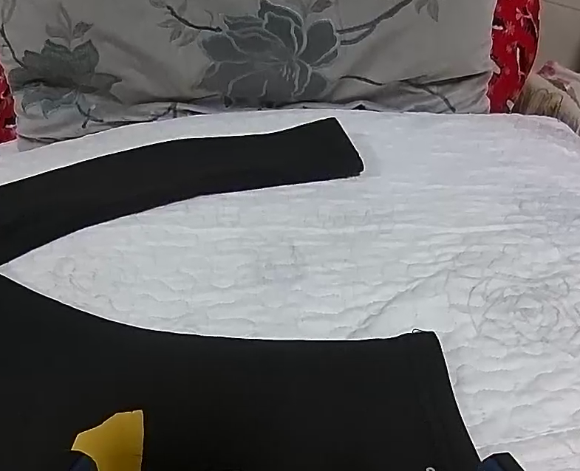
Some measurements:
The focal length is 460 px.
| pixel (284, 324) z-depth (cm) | 25.3 |
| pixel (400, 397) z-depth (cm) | 20.6 |
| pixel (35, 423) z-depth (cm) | 19.5 |
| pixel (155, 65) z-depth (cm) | 49.7 |
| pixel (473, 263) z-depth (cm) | 29.3 |
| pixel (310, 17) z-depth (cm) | 46.9 |
